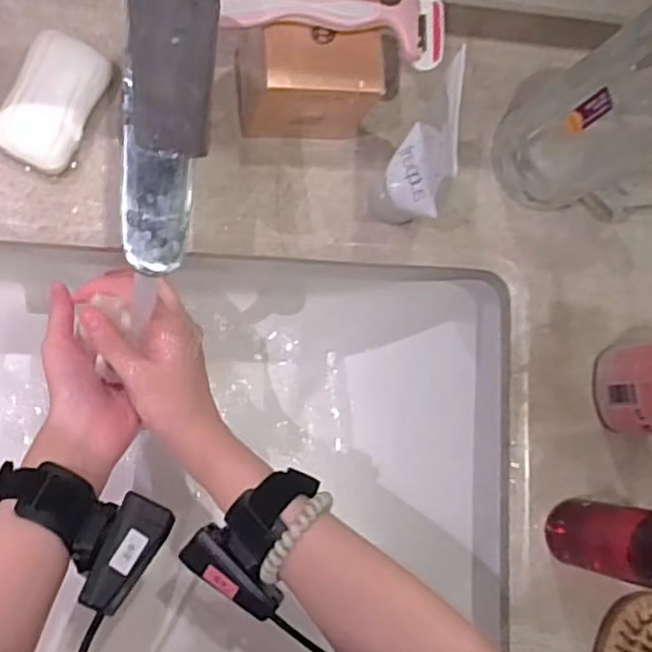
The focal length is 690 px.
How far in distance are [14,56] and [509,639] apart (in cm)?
50.4

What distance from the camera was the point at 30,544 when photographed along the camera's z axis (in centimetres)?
33.8

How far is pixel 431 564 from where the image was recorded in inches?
22.17

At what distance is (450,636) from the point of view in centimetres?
34.1

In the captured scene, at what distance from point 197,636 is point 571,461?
0.305m

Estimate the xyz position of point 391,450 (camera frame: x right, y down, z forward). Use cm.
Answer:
(5.4, 10.8, 60.0)

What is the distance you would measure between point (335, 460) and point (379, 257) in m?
0.212

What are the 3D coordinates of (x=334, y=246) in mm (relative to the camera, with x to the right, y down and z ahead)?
(3, -52, 479)

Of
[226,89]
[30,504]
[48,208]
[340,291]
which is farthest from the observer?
[340,291]

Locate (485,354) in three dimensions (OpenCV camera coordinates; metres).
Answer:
(0.120, 0.024, 0.559)

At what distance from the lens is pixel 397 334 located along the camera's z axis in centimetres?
60.6

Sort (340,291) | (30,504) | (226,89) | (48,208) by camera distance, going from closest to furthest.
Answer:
(30,504), (48,208), (226,89), (340,291)

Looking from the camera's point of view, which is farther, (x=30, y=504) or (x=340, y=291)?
(x=340, y=291)

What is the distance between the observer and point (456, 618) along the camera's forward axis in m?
0.351

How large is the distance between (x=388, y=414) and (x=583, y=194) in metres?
0.222

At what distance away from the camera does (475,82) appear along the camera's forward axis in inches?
20.76

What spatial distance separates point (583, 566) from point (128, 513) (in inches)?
12.25

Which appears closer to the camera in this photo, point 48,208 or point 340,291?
point 48,208

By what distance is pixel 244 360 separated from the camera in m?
0.621

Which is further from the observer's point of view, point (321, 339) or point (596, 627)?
point (321, 339)

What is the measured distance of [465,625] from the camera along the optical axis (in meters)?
0.350

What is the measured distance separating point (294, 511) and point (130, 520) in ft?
0.313

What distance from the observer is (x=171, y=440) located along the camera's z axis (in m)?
0.411
